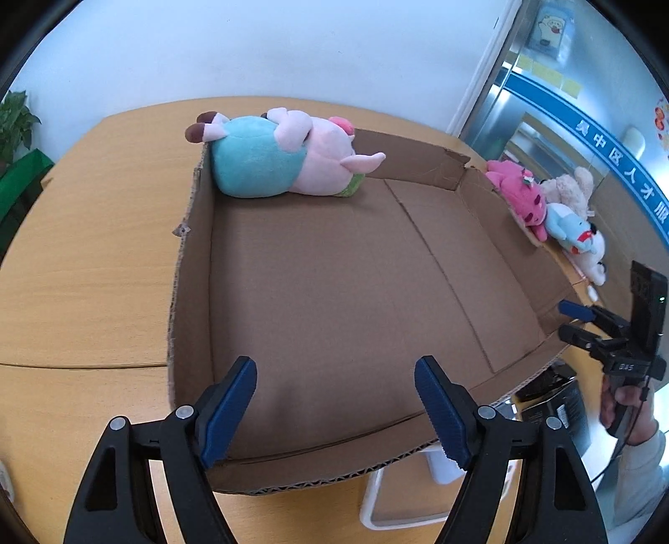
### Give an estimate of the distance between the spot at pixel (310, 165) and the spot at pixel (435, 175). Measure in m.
0.28 m.

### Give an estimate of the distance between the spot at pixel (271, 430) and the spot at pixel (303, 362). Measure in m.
0.06 m.

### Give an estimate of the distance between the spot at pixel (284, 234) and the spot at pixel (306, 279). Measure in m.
0.06 m.

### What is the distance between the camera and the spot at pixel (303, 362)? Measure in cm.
19 cm.

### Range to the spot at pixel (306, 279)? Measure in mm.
238 mm.

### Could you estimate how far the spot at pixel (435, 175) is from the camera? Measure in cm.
41 cm.

